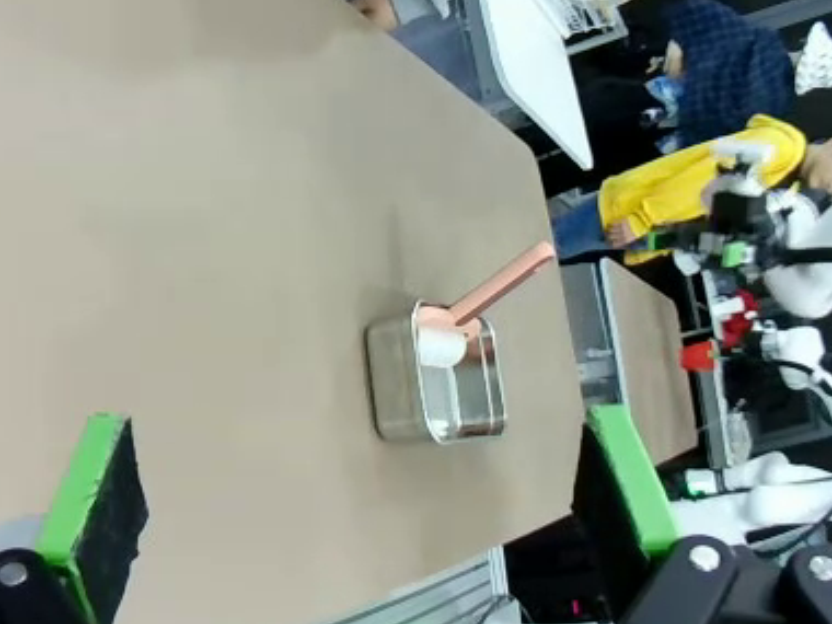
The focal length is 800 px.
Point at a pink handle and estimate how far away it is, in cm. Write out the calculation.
Location: (533, 261)
Edges: (451, 320), (552, 246)
Apparent size = √((552 - 451)² + (320 - 246)²) = 125 px
Physical size ≈ 11.2 cm
Depth = focal length × physical size / apparent size = 800 × 11.2 / 125 = 71.7 cm
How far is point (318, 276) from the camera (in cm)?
65.2
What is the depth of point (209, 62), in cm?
59.7
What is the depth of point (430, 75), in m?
1.00
